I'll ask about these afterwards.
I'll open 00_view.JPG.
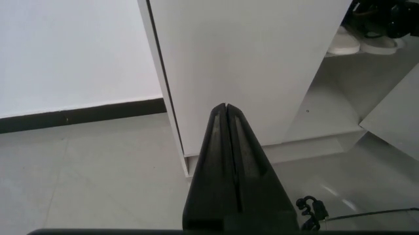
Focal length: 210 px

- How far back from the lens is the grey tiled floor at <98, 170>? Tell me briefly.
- The depth is 58.9 cm.
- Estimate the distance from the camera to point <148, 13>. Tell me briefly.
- Its depth is about 22.4 cm.
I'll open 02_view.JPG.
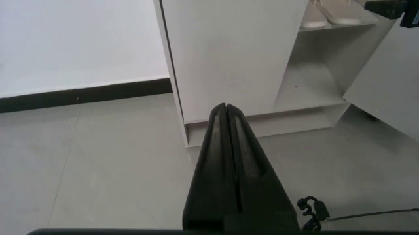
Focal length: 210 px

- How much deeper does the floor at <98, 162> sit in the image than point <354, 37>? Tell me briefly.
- About 10.5 cm further away.
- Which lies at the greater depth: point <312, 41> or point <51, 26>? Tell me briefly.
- Point <312, 41> is further away.
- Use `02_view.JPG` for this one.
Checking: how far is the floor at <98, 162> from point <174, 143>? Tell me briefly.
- I'd say 22.0 cm.
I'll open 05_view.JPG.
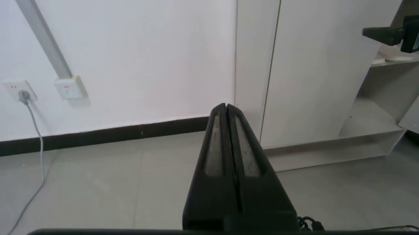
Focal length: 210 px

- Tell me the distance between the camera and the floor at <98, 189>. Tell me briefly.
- 65.0 cm.
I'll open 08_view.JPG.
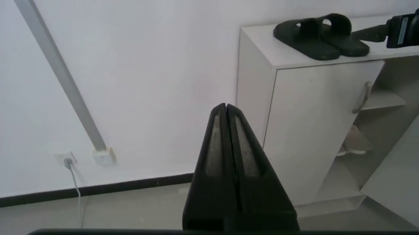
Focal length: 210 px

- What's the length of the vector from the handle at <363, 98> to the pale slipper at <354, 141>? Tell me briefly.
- Estimated: 33.9 cm.
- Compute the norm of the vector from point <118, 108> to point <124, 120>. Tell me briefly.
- Estimated: 5.0 cm.
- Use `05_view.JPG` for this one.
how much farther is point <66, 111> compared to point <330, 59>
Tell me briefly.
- 24.9 cm farther.
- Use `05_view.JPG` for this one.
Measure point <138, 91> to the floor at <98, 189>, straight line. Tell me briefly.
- Roughly 32.7 cm.
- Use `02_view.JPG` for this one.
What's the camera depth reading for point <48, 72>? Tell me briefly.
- Roughly 63.2 cm.
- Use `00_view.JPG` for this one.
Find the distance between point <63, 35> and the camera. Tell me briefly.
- Somewhere near 47.0 cm.
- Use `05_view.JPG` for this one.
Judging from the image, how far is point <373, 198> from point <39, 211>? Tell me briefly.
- 95.9 cm
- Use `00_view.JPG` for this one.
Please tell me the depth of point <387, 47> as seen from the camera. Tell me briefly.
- Looks like 30.9 cm.
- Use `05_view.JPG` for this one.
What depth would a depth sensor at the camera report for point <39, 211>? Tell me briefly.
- Roughly 60.9 cm from the viewpoint.
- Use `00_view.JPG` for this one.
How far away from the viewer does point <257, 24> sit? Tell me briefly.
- It's about 25.5 cm away.
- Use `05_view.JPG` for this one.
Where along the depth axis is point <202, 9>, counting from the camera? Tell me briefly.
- Looks like 57.0 cm.
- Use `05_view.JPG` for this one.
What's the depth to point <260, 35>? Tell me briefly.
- 43.2 cm.
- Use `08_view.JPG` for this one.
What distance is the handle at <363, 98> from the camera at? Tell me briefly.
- 46.6 cm or so.
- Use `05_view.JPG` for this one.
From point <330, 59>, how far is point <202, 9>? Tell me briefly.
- That's roughly 34.5 cm.
